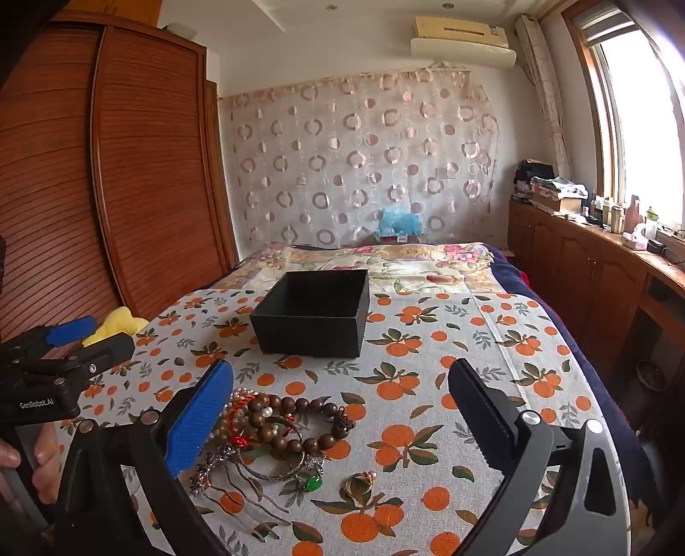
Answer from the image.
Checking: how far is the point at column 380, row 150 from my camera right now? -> 73.7 inches
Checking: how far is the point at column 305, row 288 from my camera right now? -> 15.8 inches
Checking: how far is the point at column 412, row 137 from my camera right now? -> 69.8 inches
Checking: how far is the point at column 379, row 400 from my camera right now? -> 9.3 inches
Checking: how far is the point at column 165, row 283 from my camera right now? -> 38.3 inches
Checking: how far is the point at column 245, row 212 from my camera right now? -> 88.7 inches
